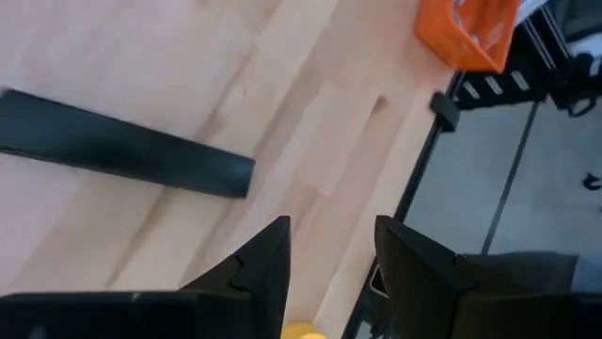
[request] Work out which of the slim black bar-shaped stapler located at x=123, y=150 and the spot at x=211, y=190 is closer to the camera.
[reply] The slim black bar-shaped stapler located at x=123, y=150
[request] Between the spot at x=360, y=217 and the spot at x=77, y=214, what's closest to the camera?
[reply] The spot at x=77, y=214
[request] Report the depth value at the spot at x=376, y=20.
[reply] Around 33.5 cm
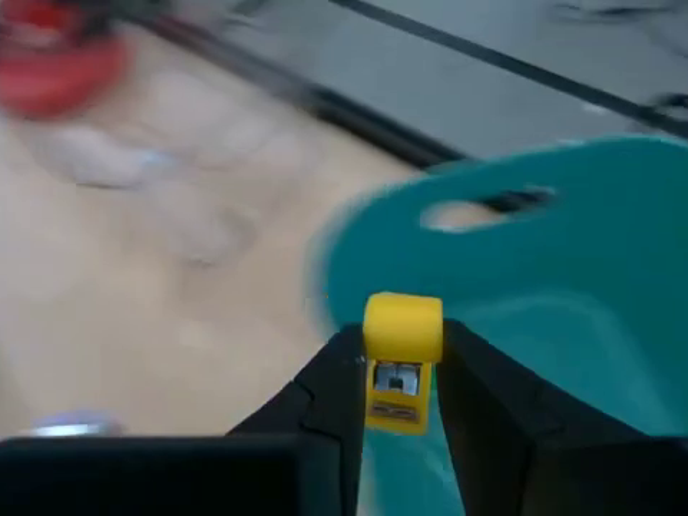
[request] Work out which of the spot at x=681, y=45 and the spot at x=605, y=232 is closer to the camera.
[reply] The spot at x=605, y=232
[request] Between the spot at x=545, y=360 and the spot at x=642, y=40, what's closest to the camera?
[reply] The spot at x=545, y=360
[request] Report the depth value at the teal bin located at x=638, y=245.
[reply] Around 23.9 cm
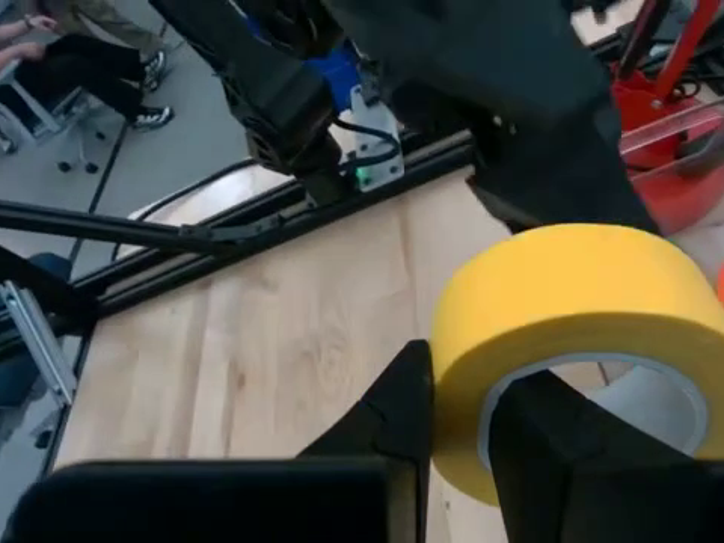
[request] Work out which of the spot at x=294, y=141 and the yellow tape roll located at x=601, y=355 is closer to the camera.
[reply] The yellow tape roll located at x=601, y=355
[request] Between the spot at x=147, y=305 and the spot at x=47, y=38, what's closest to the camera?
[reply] The spot at x=147, y=305
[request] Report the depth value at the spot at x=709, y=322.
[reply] Around 7.0 cm
